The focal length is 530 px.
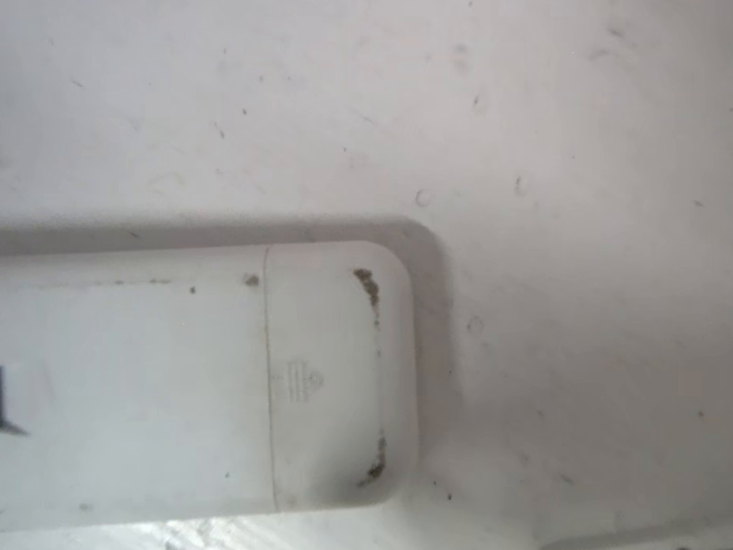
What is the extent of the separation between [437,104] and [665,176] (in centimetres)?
5.7

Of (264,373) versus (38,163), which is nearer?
(264,373)

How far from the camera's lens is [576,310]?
0.12 meters

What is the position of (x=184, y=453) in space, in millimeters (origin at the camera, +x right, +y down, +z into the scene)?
(-36, 35, 119)

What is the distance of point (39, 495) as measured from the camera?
123 mm

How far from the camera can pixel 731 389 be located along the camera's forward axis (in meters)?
0.12

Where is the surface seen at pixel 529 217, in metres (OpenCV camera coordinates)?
(0.039, -0.013, 0.121)

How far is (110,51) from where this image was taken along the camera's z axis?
0.13 m

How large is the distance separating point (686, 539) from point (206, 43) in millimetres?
159

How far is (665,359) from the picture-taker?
0.388 ft

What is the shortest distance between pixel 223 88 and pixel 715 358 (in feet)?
0.43

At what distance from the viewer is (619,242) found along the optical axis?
0.389ft

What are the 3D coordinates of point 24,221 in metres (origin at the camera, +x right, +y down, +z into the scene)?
(-0.074, -0.011, 0.138)

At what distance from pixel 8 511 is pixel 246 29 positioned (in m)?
0.11

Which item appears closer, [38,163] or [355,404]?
[355,404]

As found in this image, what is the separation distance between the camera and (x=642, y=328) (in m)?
0.12

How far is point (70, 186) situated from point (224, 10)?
0.05m

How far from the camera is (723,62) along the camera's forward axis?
0.12m

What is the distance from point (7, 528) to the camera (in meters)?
0.12

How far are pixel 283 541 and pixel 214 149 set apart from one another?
8.7 cm
